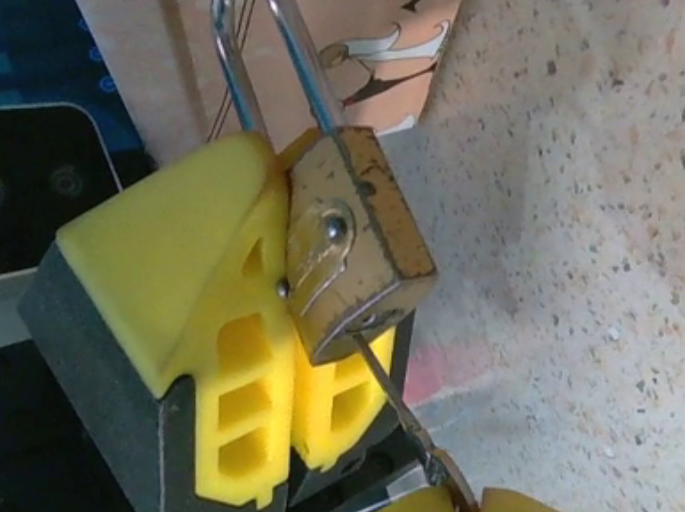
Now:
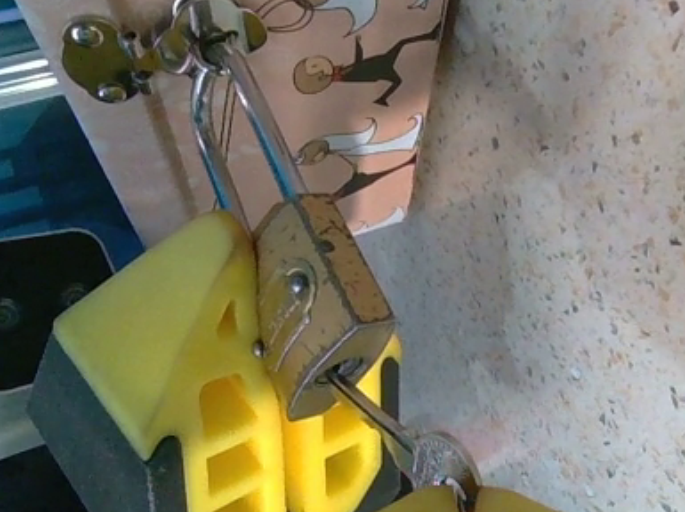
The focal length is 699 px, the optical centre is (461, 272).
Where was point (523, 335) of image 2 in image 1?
[554, 282]
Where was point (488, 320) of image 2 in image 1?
[511, 259]
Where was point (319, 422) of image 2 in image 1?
moved
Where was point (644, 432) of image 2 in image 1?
out of view
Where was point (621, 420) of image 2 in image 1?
[665, 392]
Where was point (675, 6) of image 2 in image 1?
out of view
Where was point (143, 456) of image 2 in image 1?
moved
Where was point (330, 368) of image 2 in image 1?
moved
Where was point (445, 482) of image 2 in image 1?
moved
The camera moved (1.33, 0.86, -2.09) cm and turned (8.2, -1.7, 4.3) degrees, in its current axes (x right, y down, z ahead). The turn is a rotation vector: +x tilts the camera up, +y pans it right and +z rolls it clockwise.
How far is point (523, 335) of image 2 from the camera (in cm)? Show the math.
Same point in image 1: (554, 282)
Lens distortion: small
With the camera's turn undone = (554, 282) rotated by (-8.2, 1.7, -4.3) degrees = (581, 375)
Parallax in x = 581 − 523 = 58 px
Pixels from centre = 581 − 461 = 120 px
Depth = (focal length × move right − pixels from centre × move ahead) / parallax = (699 × 1.33 − 120 × (-2.09)) / 58 = (929.67 − (-250.8)) / 58 = 1180.47 / 58 = 20.4 cm
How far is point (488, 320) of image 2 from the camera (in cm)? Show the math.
Same point in image 1: (511, 259)
Lens distortion: small
With the camera's turn undone = (511, 259) rotated by (-8.2, 1.7, -4.3) degrees = (535, 355)
Parallax in x = 535 − 488 = 47 px
Pixels from centre = 535 − 461 = 74 px
Depth = (focal length × move right − pixels from centre × move ahead) / parallax = (699 × 1.33 − 74 × (-2.09)) / 47 = (929.67 − (-154.66)) / 47 = 1084.33 / 47 = 23.1 cm
